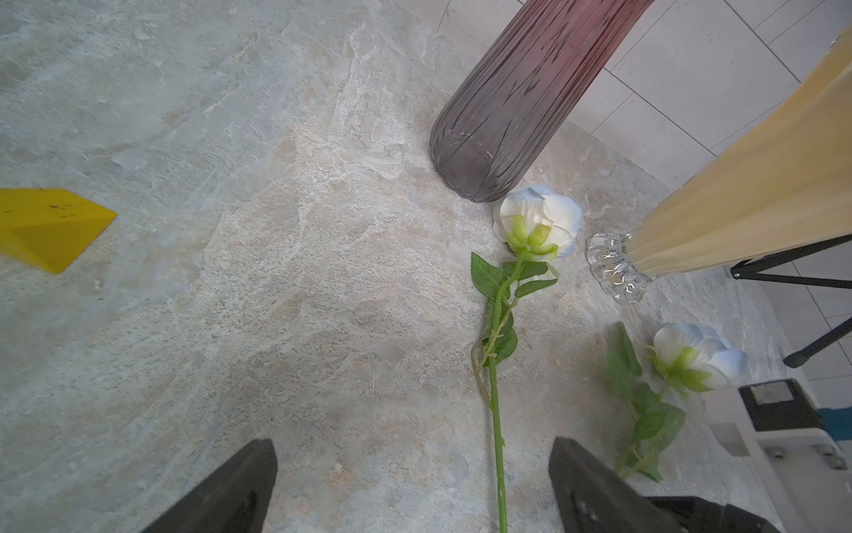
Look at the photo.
Approach-axis distance from fingertips to the purple vase at [504, 113], please. A rough figure will do. Reply in plain English.
0.22 m forward.
Camera frame question: should the TCP go up or down to point at the yellow block at [69, 226]? Reply in plain English.
The answer is up.
the move, not forward, that aims the claw at the purple vase at [504, 113]? A rough figure will do. Reply in plain English.
The offset is 0.08 m right and 0.09 m up.
Is the yellow block at [69, 226] left or right of the gripper, and by how much? A rough figure will do. Reply in plain English.
0.17 m left, approximately.
How far does the arm still need to advance before the fingertips are even with the yellow block at [69, 226]? A rough figure will do. Reply in plain English.
0.08 m along the approach axis.
